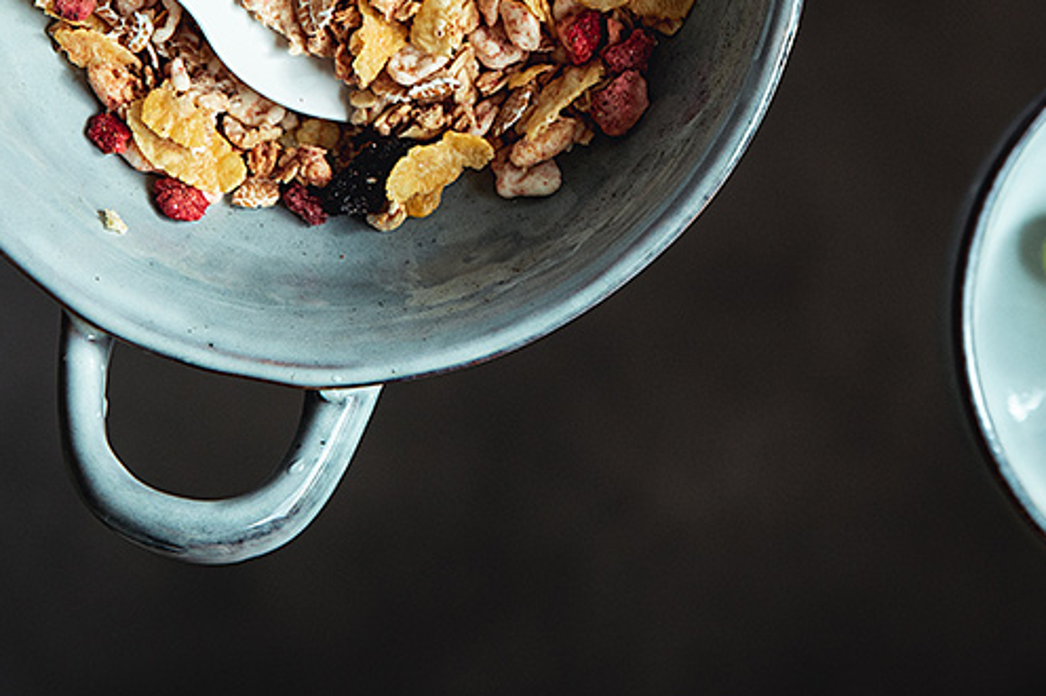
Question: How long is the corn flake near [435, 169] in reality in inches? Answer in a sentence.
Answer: The true length of the corn flake near [435, 169], not its pixel size, is 0.7 inches.

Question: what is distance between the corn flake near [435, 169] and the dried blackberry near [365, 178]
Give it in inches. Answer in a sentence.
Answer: Going straight from the corn flake near [435, 169] to the dried blackberry near [365, 178] covers 0.4 inches.

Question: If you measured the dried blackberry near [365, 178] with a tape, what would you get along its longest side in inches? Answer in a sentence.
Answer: Measured end to end, the dried blackberry near [365, 178] is approximately 0.6 inches.

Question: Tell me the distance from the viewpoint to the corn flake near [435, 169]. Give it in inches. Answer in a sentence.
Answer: The distance between the camera and the corn flake near [435, 169] comes out to 13.8 inches.

